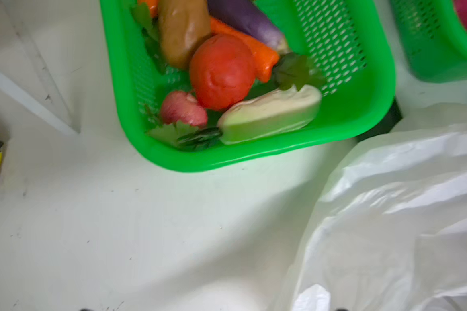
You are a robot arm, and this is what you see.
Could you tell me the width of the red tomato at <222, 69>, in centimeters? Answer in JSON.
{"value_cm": 7.0}
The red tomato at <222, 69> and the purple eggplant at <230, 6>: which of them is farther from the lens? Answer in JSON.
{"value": "purple eggplant"}
